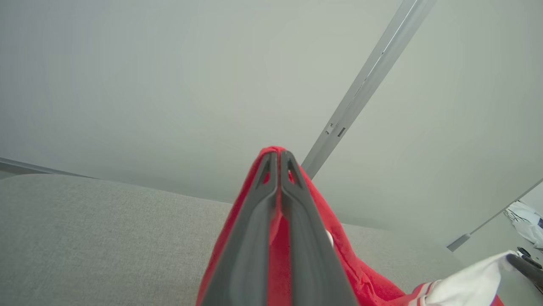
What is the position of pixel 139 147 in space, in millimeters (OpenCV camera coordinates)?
(-379, 2, 594)

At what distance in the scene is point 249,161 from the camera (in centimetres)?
66.7

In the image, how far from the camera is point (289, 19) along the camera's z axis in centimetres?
46.1

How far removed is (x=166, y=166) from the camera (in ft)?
2.102

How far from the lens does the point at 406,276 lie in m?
0.445

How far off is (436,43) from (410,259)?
56.1cm

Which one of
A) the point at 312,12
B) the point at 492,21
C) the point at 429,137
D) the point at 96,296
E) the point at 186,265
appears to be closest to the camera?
the point at 96,296

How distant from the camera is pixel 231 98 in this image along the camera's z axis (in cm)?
54.6

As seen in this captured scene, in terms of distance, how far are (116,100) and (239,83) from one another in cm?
31.4

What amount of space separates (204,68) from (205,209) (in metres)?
0.327

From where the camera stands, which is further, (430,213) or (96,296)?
(430,213)

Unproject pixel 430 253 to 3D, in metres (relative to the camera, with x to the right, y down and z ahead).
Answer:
(0.452, 0.304, 0.565)

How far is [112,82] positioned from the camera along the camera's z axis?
1.604 ft

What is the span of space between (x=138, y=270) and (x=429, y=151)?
0.892m

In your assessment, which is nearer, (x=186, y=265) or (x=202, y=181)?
(x=186, y=265)

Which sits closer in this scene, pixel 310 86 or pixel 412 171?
pixel 310 86

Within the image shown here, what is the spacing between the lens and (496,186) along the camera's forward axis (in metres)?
0.860

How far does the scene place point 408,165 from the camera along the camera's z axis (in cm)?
76.2

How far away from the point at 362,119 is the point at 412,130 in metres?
0.193

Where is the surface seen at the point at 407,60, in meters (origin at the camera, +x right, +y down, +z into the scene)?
(0.369, -0.230, 0.546)

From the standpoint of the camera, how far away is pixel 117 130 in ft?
1.832

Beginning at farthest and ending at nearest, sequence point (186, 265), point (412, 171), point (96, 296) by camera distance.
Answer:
point (412, 171)
point (186, 265)
point (96, 296)

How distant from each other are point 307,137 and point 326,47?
25.4cm
